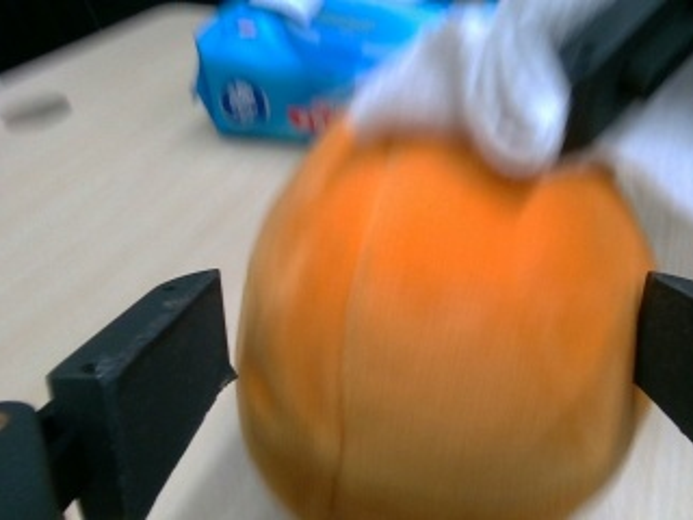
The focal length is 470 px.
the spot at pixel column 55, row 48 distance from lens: 62.7 inches
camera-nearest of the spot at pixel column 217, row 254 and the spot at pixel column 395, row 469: the spot at pixel column 395, row 469
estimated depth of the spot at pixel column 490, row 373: 3.3 inches
